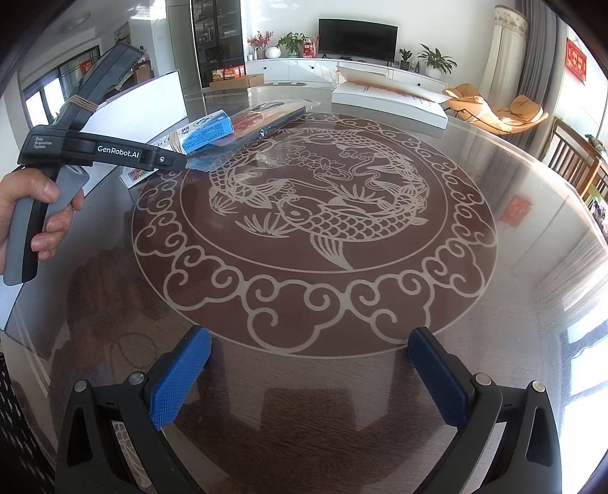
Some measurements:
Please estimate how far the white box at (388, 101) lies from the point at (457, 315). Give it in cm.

36.4

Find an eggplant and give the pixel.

Not in view.

